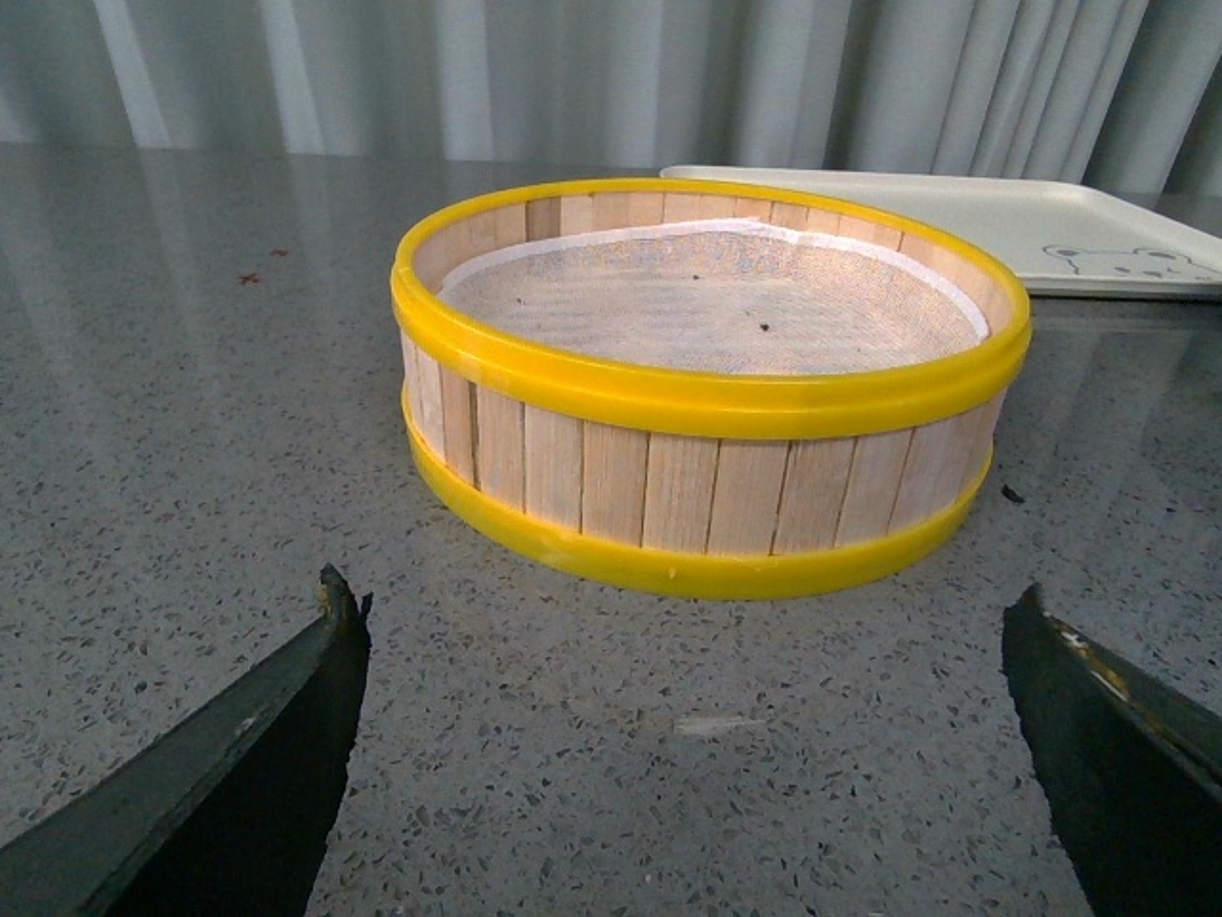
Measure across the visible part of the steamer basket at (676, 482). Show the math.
Physical size ≈ 17.7 cm
Edges: (405, 361), (996, 417)
Size in the image = √((996 − 405)² + (417 − 361)²) = 594 px
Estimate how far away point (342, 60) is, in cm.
67.2
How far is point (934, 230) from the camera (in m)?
0.31
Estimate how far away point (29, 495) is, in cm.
23.9
